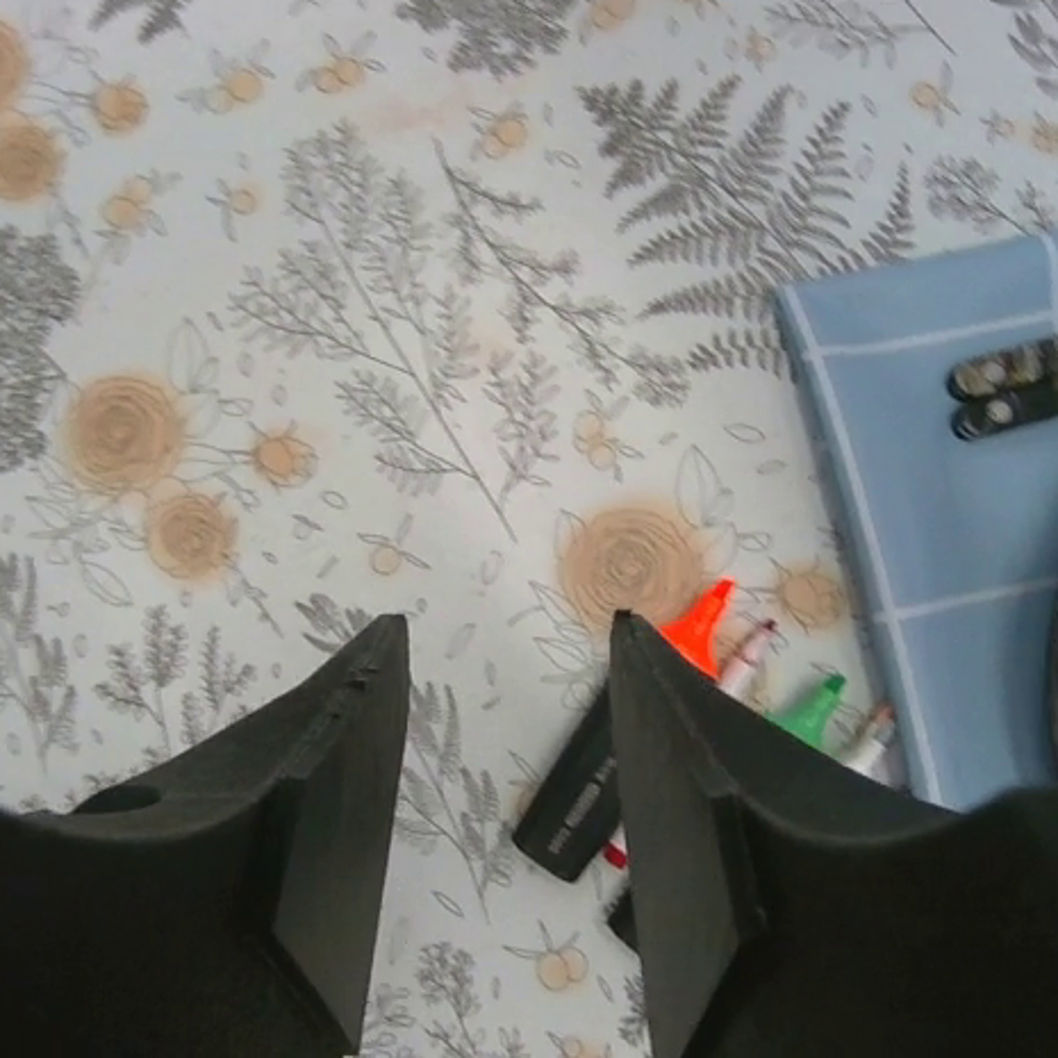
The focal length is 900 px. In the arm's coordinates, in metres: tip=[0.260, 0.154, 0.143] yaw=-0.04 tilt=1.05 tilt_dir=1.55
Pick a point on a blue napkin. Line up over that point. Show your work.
Blue napkin: at (959, 529)
Going straight down, the gripper lands at: (527, 656)
Error right in the image: about 0.132 m
Error up in the image: about 0.039 m
Image right, in the arm's axes = (cos(yaw), sin(yaw)) = (cos(-0.04), sin(-0.04)) = (0.999, -0.040)
Image up, in the arm's axes = (-sin(yaw), cos(yaw)) = (0.040, 0.999)
Move = error right * image right + error up * image up = 0.132 * (0.999, -0.040) + 0.039 * (0.040, 0.999) = (0.133, 0.034) m
Goal = tip + move = (0.260, 0.154) + (0.133, 0.034) = (0.393, 0.188) m
Length of the move = sqrt(0.133^2 + 0.034^2) = 0.137 m
Lined up already (within 0.02 m)? 0.137 >= 0.02, so no
